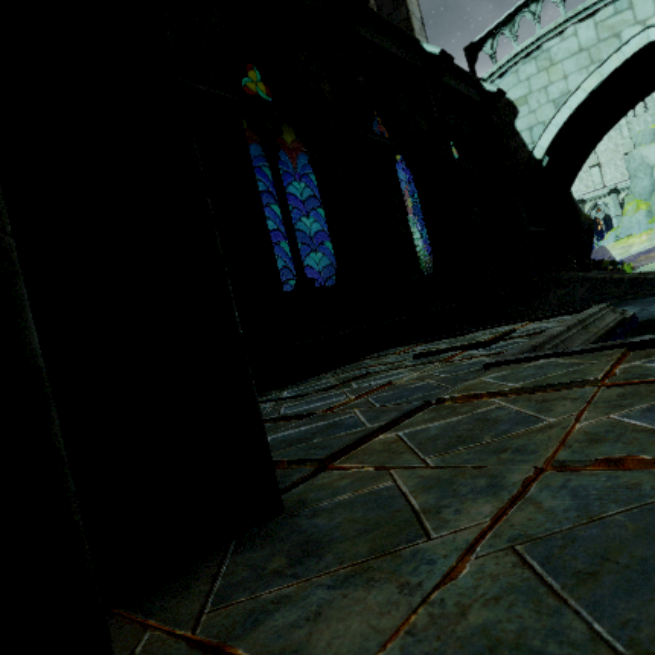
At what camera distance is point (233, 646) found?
0.84 meters

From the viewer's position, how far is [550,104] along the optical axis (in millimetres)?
12208

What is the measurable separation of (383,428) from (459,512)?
0.97 m

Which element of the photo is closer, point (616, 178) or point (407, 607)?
point (407, 607)

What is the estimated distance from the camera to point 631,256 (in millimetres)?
33300

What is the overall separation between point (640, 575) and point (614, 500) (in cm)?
29

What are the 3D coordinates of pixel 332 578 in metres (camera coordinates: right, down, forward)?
(0.02, 0.49, 0.98)

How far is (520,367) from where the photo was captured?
2601 mm

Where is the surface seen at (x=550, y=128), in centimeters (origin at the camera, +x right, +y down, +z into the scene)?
(601, -534, 1228)

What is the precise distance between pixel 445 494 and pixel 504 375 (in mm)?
1431

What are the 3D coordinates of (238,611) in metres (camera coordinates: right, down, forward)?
(-0.16, 0.54, 0.96)

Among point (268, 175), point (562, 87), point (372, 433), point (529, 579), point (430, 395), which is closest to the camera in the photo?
point (529, 579)

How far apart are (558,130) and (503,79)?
2.21 m

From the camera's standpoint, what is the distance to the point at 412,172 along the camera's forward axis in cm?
1037

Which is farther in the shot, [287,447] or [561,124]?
[561,124]

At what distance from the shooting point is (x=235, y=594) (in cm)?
103

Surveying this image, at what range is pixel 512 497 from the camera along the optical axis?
1091 millimetres

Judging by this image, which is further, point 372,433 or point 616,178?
point 616,178

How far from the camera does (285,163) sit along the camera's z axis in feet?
60.5

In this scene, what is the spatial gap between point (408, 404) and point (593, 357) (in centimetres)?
98

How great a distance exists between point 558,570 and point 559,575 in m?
0.01

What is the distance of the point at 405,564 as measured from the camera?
3.08 feet

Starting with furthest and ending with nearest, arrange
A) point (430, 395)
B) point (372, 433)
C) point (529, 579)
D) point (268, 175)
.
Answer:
point (268, 175) > point (430, 395) > point (372, 433) > point (529, 579)
